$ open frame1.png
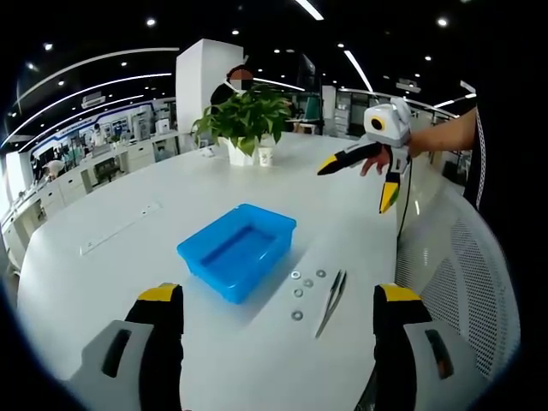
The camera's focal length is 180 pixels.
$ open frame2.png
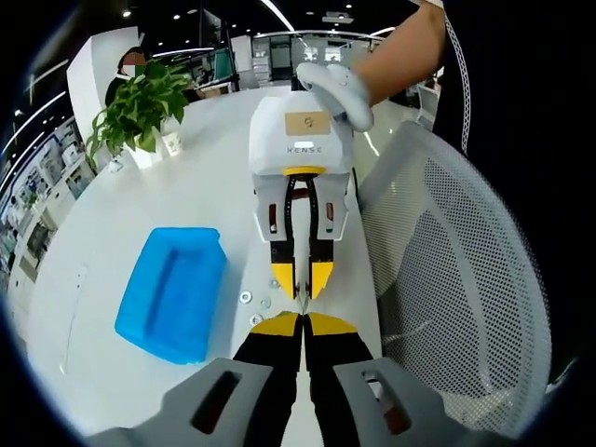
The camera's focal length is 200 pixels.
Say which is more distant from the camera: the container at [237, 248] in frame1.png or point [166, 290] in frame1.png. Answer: container at [237, 248] in frame1.png
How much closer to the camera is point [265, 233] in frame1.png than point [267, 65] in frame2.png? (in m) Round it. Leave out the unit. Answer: 3.71
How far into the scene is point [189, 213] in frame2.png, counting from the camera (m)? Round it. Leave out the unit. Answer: 0.33
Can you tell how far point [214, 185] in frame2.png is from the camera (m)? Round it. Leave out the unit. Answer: 0.38
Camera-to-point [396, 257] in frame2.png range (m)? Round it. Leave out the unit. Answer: 0.25
